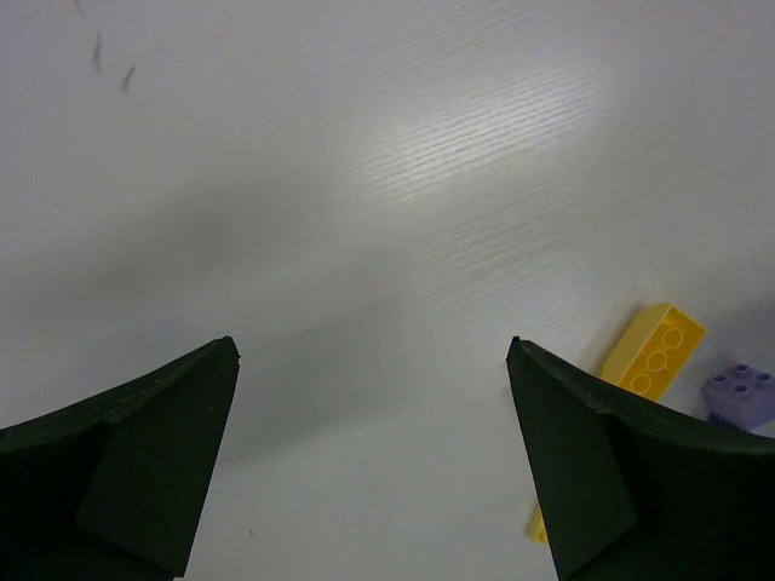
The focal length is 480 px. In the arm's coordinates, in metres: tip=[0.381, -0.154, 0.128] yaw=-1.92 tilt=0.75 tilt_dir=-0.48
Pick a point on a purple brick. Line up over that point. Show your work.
Purple brick: pixel (741, 393)
Where the gripper would land: (354, 297)
Offset right in the image ≈ 0.229 m
Offset up in the image ≈ -0.061 m
Image right, in the arm's axes = (cos(yaw), sin(yaw)) = (cos(-1.92), sin(-1.92)) = (-0.342, -0.940)
Image up, in the arm's axes = (-sin(yaw), cos(yaw)) = (0.940, -0.342)
Move = offset right × image right + offset up × image up = 0.229 × (-0.342, -0.940) + (-0.061) × (0.940, -0.342) = (-0.136, -0.194) m
Goal = tip + move = (0.381, -0.154) + (-0.136, -0.194) = (0.245, -0.348) m
Length of the move = √((-0.136)² + (-0.194)²) = 0.237 m
Lined up to begin with (within 0.02 m)? 0.237 ≥ 0.02, so no
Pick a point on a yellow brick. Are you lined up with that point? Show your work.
Yellow brick: pixel (654, 351)
Where the gripper would land: (354, 297)
Offset right in the image ≈ 0.173 m
Offset up in the image ≈ -0.035 m
Image right, in the arm's axes = (cos(yaw), sin(yaw)) = (cos(-1.92), sin(-1.92)) = (-0.342, -0.940)
Image up, in the arm's axes = (-sin(yaw), cos(yaw)) = (0.940, -0.342)
Move = offset right × image right + offset up × image up = 0.173 × (-0.342, -0.940) + (-0.035) × (0.940, -0.342) = (-0.092, -0.151) m
Goal = tip + move = (0.381, -0.154) + (-0.092, -0.151) = (0.289, -0.305) m
Length of the move = √((-0.092)² + (-0.151)²) = 0.177 m
Lined up (within 0.02 m)? 0.177 ≥ 0.02, so no
